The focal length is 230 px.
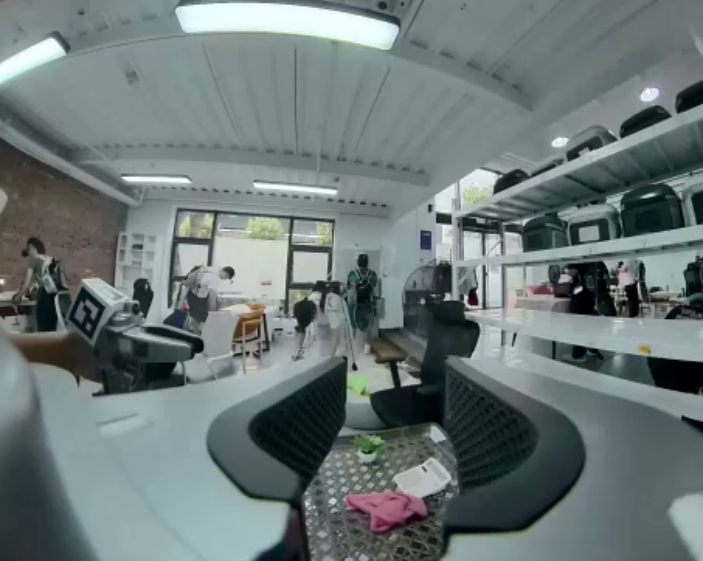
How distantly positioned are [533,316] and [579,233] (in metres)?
0.68

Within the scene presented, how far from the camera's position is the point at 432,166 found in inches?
113.29

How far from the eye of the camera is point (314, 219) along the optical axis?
16.697ft

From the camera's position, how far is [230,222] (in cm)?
485.8

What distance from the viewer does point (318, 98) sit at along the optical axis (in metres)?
1.75

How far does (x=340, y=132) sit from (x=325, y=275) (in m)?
3.28

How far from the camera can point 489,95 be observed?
1214 millimetres

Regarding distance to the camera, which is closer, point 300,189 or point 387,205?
point 300,189

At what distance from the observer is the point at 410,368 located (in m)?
2.93

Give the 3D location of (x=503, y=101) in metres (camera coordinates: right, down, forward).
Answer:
(1.144, -1.378, 1.237)

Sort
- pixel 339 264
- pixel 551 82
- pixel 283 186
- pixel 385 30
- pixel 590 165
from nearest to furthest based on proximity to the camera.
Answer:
1. pixel 590 165
2. pixel 385 30
3. pixel 551 82
4. pixel 283 186
5. pixel 339 264

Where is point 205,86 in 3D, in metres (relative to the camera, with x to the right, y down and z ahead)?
(-1.379, -1.630, 1.519)

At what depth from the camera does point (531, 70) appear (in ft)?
3.31

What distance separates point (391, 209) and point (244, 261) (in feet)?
11.06

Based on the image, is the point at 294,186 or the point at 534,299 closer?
the point at 534,299

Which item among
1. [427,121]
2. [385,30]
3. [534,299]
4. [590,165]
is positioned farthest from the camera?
[534,299]

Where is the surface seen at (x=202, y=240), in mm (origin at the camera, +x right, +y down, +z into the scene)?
(-3294, -773, 4802)

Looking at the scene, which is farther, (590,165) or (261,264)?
(261,264)

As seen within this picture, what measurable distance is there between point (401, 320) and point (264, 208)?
3722mm

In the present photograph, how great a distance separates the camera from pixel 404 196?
13.569ft

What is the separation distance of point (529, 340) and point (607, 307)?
104.7 centimetres

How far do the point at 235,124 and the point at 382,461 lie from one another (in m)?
3.03

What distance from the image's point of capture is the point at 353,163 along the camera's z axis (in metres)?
2.93
